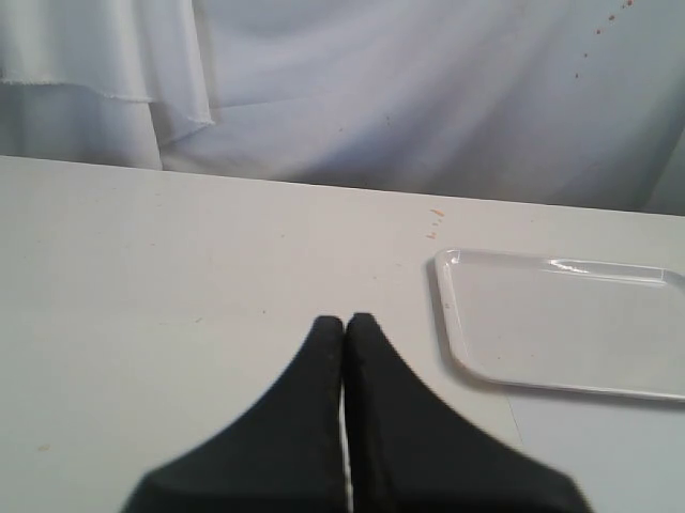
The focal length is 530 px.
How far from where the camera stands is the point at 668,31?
2.634ft

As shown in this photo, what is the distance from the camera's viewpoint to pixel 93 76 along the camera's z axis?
0.80 meters

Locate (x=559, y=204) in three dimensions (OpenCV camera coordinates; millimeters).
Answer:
(392, -51, 950)

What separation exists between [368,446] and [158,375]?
1.180 feet

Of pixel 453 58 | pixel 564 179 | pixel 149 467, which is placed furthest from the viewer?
pixel 564 179

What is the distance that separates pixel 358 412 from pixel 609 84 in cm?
90.9

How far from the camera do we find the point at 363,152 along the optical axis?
2.959 ft

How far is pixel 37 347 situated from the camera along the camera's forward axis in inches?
16.20

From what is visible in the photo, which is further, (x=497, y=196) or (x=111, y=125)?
(x=497, y=196)

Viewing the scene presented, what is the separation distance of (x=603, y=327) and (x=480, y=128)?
481mm

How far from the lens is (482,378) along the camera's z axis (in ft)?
1.34

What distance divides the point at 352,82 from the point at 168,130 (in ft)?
1.07

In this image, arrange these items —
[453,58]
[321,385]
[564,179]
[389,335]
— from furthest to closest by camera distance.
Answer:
[564,179] > [453,58] > [389,335] > [321,385]

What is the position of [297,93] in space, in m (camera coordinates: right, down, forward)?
(-0.071, -0.229, 0.867)

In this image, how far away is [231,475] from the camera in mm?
56

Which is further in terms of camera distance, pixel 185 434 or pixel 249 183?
pixel 249 183

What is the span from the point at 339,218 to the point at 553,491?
0.59m

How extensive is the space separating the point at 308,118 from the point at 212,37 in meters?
0.19

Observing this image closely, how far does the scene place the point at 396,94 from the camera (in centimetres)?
85.6

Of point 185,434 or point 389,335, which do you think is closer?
point 185,434

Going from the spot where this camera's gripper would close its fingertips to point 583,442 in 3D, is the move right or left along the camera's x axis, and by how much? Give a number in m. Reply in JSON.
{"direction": "right", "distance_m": 0.163}

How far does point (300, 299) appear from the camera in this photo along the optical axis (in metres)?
0.49

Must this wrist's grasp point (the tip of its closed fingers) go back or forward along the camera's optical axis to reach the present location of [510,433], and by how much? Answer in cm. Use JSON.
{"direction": "forward", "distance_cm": 24.5}

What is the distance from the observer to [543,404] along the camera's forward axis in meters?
0.39

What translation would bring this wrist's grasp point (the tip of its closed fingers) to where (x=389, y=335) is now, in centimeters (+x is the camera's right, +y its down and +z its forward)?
(4.0, 5.5, 33.0)

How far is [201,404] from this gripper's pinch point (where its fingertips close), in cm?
28.3

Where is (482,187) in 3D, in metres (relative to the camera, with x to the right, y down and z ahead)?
(0.251, -0.081, 0.937)
